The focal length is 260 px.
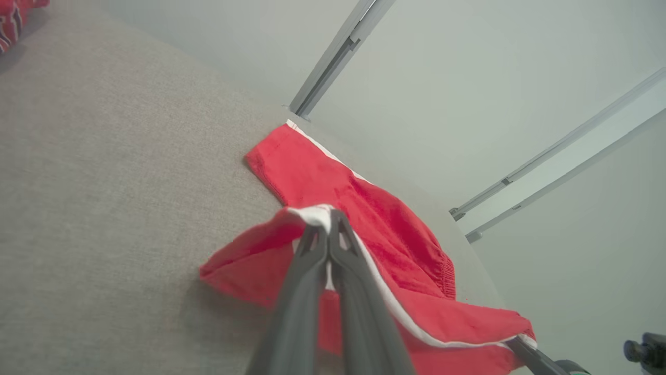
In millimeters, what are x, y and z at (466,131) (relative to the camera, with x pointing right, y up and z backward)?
(504, 178, -944)

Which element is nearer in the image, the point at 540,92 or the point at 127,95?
the point at 127,95

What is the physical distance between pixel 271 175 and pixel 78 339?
0.186 meters

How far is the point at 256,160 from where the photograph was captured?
27.6 centimetres

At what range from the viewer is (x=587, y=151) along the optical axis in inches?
40.94

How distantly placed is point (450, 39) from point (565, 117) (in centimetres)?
65.4

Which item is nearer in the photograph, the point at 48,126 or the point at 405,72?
the point at 48,126

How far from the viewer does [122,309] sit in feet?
0.460

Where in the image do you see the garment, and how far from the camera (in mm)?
(364,209), 343 mm

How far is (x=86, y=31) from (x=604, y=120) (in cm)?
158.2

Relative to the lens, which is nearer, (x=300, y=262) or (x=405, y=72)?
(x=300, y=262)

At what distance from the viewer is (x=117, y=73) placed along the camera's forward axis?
0.801 feet

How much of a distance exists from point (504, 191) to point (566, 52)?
642 millimetres

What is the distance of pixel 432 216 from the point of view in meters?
0.566

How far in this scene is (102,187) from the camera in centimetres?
17.0

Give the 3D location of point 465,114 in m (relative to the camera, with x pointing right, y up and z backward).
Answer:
(0.468, 0.227, -0.888)

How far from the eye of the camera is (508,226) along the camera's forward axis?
1146 mm

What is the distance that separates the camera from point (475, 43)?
2.356 feet
